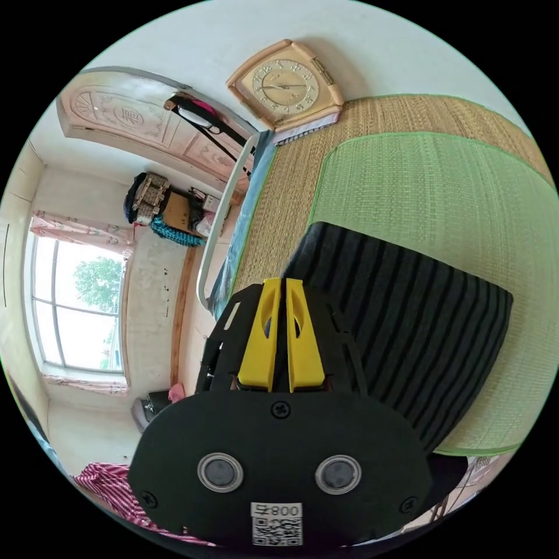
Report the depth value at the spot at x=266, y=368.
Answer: 6.4 centimeters.
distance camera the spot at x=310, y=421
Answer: 4.1 centimeters.
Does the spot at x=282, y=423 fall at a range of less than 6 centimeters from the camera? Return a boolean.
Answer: True
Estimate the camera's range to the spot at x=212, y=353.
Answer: 6.8 centimeters.
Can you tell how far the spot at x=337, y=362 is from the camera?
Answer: 6.5 centimeters.
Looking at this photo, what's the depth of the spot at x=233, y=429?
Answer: 3.8 centimeters.
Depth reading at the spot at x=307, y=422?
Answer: 4.1 centimeters.
